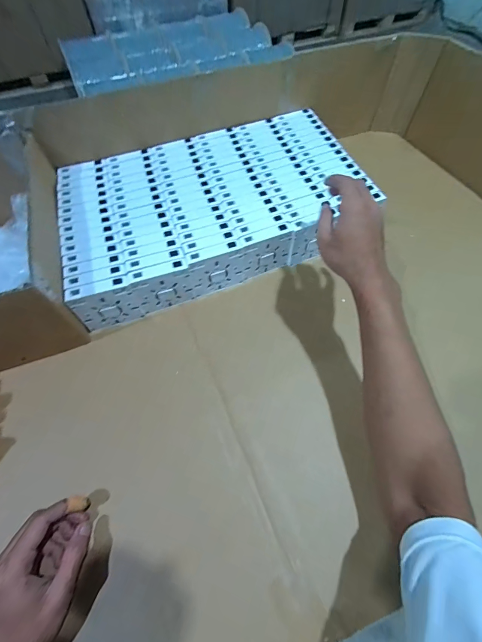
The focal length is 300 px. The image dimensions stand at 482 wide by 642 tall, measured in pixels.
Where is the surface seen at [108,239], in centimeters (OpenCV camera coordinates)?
(-20.4, -12.6, 46.7)

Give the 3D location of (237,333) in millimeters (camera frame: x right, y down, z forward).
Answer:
(-5, 19, 476)

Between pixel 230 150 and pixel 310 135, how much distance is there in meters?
0.162

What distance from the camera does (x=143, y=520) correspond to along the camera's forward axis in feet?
1.184

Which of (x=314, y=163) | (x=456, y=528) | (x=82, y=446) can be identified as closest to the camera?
(x=456, y=528)

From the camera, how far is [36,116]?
480 mm

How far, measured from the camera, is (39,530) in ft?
0.993

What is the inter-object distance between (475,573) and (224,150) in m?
0.651

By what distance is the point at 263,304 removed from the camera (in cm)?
49.9

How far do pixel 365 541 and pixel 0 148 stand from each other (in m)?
0.774

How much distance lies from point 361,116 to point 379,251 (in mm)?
576

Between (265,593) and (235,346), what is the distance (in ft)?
0.952

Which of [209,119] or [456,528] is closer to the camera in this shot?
[456,528]

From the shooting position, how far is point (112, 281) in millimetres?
426

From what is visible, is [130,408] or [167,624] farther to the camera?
[130,408]

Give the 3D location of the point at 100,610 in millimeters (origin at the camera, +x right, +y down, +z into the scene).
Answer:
(-145, 301, 315)

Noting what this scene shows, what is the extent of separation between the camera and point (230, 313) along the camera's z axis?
495 millimetres

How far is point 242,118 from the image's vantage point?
623 millimetres

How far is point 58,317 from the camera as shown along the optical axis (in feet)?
1.326

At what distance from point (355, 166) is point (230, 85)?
0.276m

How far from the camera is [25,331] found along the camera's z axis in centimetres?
40.4

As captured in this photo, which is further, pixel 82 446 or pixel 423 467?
pixel 82 446

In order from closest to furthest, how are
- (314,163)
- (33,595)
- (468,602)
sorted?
1. (468,602)
2. (33,595)
3. (314,163)
